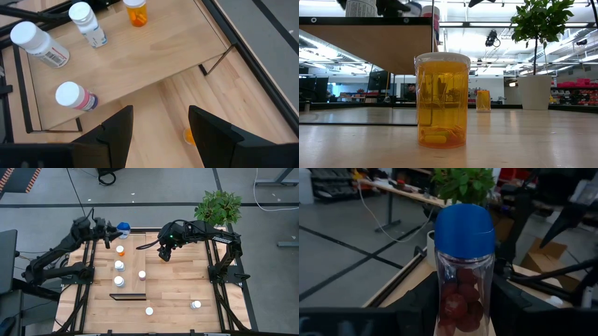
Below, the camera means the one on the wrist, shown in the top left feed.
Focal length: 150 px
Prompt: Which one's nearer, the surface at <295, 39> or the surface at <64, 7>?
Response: Closer: the surface at <64, 7>

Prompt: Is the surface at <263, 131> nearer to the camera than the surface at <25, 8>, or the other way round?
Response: It looks like the surface at <263, 131> is nearer.

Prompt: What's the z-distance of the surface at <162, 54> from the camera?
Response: It's about 32.1 cm away.

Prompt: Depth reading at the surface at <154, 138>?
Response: Around 41.0 cm.

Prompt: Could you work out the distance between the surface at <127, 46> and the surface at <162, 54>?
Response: Best guess: 8.0 cm.

